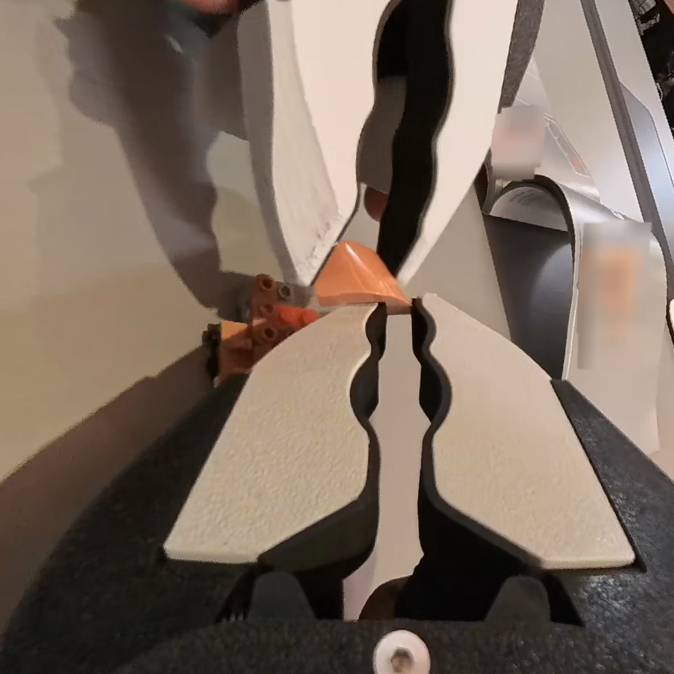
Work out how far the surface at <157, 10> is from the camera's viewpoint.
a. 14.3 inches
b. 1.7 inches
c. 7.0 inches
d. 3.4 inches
c.
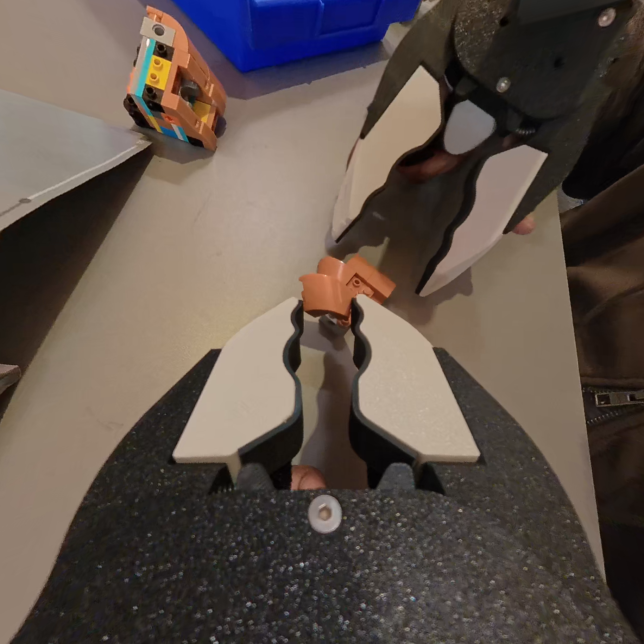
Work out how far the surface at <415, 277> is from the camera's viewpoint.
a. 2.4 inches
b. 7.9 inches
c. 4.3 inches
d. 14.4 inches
b.
